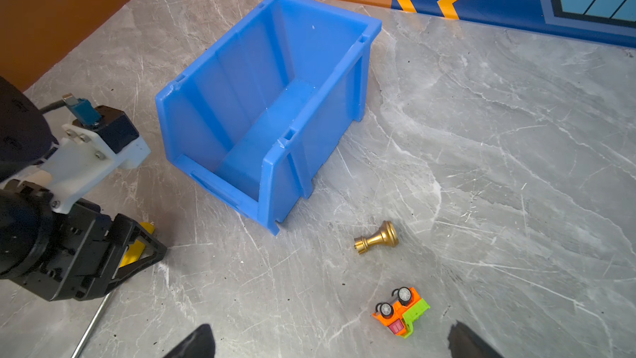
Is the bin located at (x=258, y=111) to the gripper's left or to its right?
left

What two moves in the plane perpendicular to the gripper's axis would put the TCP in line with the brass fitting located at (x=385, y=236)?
Right: 6.1 centimetres, down: 6.2 centimetres.

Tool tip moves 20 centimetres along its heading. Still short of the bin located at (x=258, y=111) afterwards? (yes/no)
Yes.

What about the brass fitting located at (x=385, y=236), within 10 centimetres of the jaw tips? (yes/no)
No.

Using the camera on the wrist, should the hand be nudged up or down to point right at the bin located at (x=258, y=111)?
up

